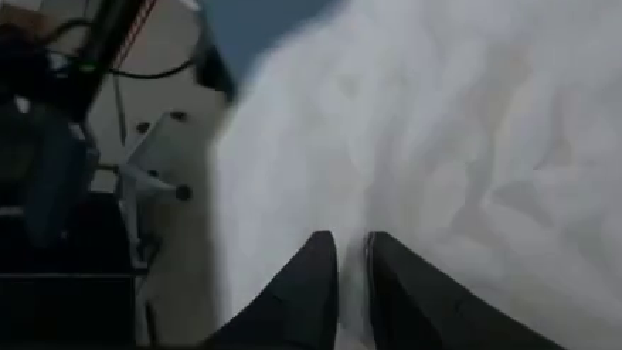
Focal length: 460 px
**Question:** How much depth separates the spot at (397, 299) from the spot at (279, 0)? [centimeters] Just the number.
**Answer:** 21.3

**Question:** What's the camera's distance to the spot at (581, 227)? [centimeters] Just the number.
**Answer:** 12.4

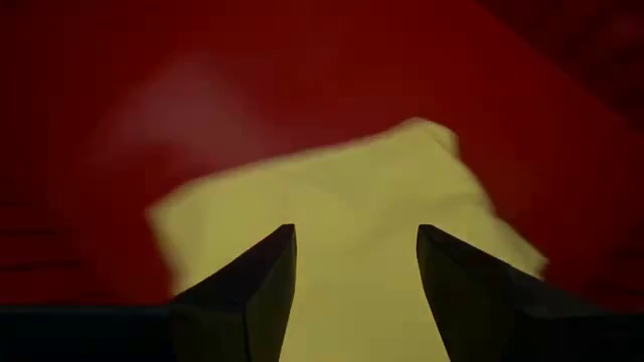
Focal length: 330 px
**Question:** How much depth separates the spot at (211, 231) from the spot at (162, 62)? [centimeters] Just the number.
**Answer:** 4.7

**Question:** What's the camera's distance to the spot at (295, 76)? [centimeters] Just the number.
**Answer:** 31.6

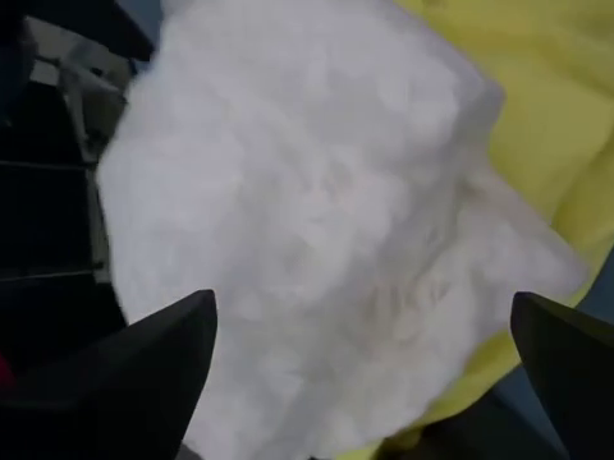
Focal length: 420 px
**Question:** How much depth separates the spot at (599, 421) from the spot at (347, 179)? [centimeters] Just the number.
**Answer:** 6.9

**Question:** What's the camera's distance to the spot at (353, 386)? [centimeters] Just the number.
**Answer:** 16.6

